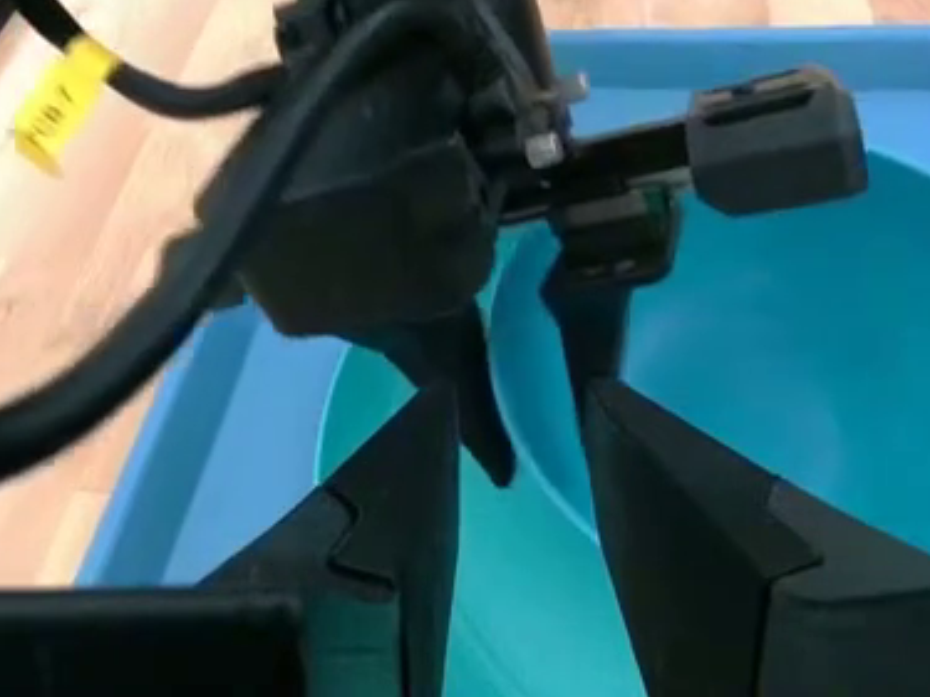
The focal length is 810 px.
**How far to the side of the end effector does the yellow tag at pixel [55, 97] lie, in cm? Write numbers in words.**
Ten centimetres to the left.

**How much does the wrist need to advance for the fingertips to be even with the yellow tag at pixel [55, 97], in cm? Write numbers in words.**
Nine centimetres.

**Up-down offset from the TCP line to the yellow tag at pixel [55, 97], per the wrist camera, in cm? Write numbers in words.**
Three centimetres up.

